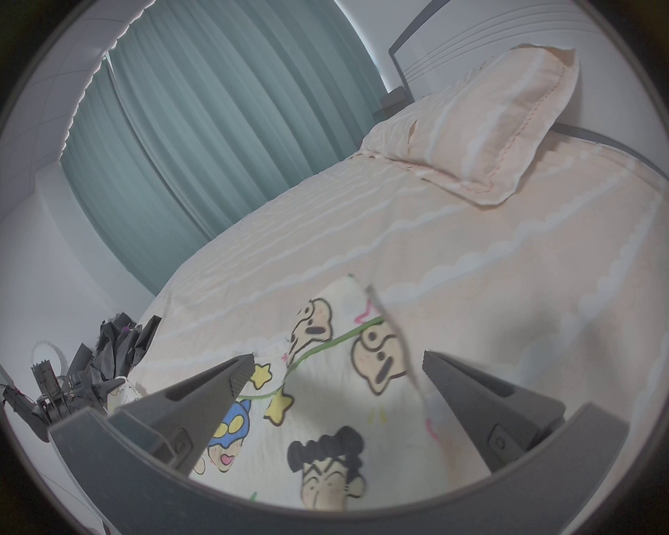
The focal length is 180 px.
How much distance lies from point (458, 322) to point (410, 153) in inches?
12.48

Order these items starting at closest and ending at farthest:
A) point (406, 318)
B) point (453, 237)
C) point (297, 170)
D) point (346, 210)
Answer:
point (406, 318) < point (453, 237) < point (346, 210) < point (297, 170)

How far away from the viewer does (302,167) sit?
1.153 meters

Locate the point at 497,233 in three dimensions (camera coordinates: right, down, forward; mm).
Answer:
(136, -29, 117)

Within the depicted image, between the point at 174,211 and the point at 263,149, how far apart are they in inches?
38.49

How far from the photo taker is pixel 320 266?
0.202 metres

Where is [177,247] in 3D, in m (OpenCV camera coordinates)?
(-1.508, -0.196, 1.394)

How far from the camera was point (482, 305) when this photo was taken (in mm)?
89

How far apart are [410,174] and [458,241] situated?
7.92 inches

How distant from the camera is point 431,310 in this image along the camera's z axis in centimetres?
10.4

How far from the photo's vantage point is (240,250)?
0.451 metres

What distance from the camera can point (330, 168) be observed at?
2.604 ft

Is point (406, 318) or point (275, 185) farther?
point (275, 185)

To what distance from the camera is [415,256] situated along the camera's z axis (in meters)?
0.144

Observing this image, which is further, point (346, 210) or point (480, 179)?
point (346, 210)

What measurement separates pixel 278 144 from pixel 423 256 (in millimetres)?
1307

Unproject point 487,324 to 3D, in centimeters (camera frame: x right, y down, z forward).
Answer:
(8.6, 3.2, 8.0)

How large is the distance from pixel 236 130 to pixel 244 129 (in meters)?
0.056

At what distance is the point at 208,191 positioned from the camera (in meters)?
1.169

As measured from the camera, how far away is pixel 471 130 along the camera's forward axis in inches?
6.19

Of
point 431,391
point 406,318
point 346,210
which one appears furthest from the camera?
point 346,210

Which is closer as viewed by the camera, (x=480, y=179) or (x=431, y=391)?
(x=431, y=391)

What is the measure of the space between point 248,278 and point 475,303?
0.295 metres
